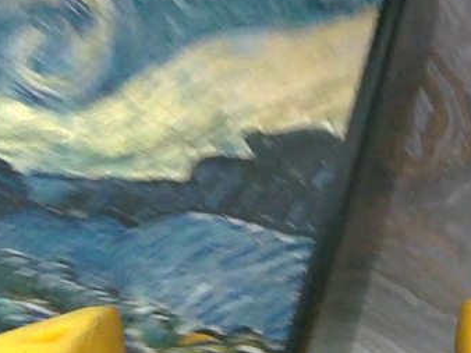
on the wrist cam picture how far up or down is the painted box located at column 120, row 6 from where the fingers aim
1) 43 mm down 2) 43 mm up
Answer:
2)
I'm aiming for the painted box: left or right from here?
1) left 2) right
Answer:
1)
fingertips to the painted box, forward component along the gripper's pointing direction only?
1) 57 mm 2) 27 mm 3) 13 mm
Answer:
1)
